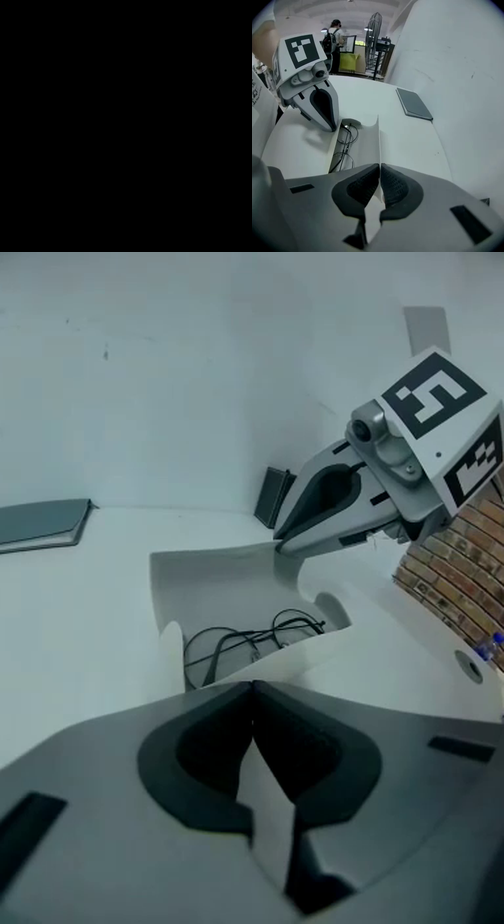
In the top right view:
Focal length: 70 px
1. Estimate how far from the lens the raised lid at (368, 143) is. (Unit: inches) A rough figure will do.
7 inches, roughly.
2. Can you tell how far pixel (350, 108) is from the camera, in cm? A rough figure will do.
Around 24 centimetres.
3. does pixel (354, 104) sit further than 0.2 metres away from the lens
yes
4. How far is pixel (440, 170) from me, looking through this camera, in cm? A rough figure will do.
Estimated at 17 centimetres.
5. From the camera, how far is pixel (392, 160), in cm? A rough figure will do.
It's about 17 centimetres away.
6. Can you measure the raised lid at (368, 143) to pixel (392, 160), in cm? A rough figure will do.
7 centimetres or so.
